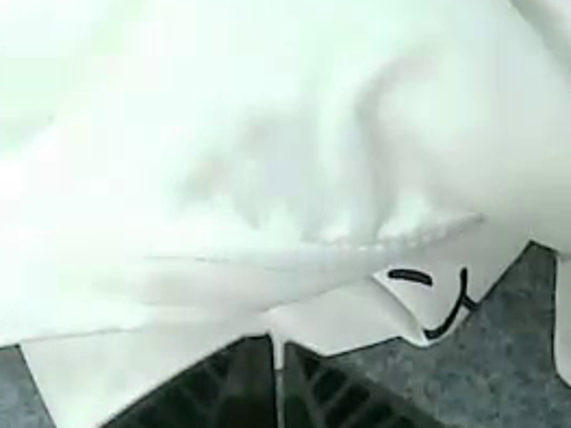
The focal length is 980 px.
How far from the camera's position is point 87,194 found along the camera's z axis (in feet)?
0.68

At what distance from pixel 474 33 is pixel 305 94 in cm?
3.3

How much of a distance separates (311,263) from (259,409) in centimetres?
7.3

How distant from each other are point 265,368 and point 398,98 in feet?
0.22

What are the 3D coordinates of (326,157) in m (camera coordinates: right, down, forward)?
(0.008, -0.011, 0.183)

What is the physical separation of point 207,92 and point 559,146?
69 millimetres

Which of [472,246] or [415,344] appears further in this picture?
[415,344]

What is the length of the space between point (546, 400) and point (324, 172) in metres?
0.08

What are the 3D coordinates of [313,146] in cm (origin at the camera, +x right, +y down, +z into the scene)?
(0.5, -1.3, 18.3)

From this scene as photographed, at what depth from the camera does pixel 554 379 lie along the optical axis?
0.720 ft

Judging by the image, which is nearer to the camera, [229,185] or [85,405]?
[229,185]

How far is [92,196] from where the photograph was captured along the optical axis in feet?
0.68

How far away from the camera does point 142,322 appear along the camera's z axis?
210 mm

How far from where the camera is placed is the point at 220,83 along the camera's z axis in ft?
0.63

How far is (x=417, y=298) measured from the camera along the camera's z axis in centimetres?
20.6

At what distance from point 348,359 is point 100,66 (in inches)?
3.43

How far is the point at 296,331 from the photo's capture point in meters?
0.22

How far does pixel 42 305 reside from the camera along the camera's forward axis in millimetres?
208

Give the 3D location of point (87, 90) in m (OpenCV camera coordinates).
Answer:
(-0.043, -0.027, 0.216)

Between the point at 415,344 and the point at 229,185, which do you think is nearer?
the point at 229,185

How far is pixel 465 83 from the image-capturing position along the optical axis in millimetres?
174
